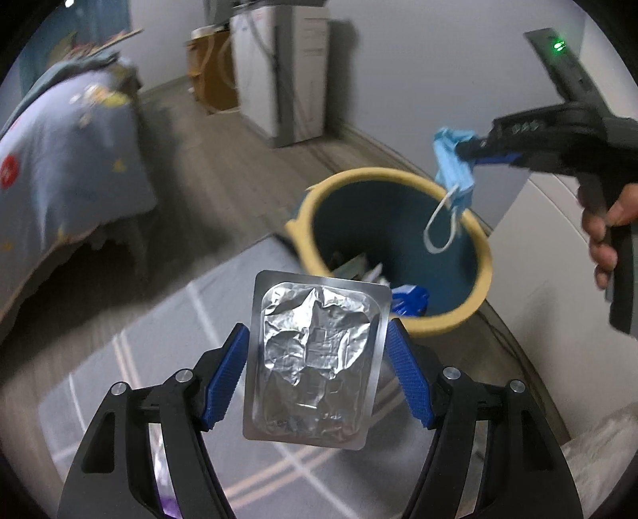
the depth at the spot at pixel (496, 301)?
49.3 centimetres
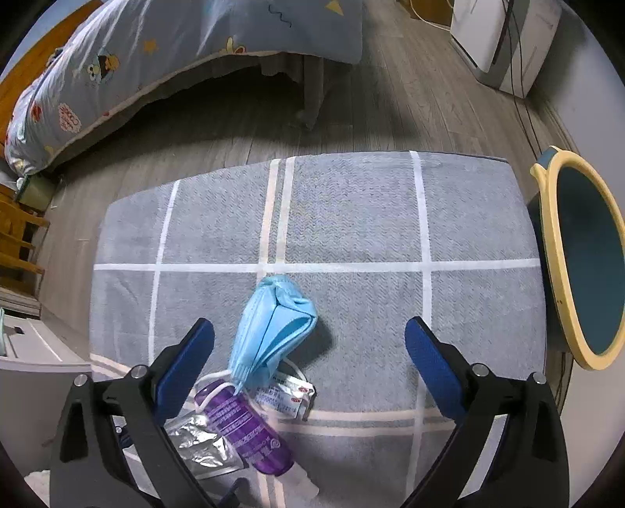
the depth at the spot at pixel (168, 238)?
21.7 centimetres
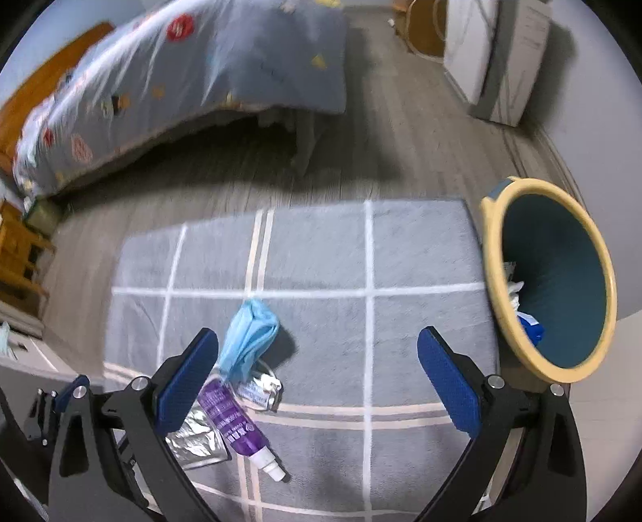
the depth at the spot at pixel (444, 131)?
63.8 centimetres
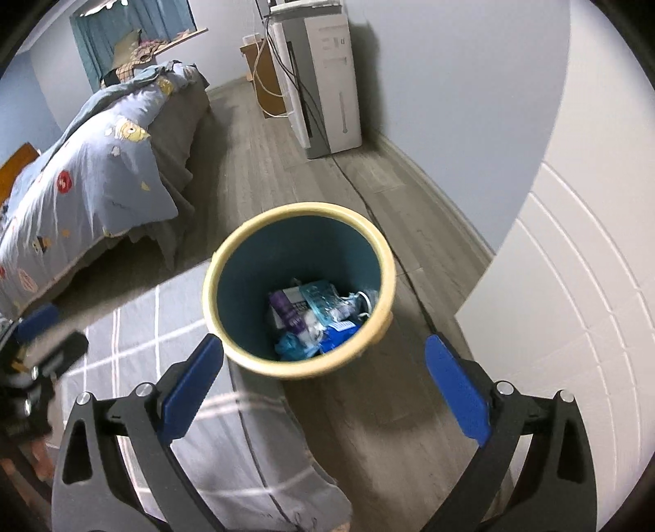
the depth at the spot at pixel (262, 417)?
27.0 centimetres
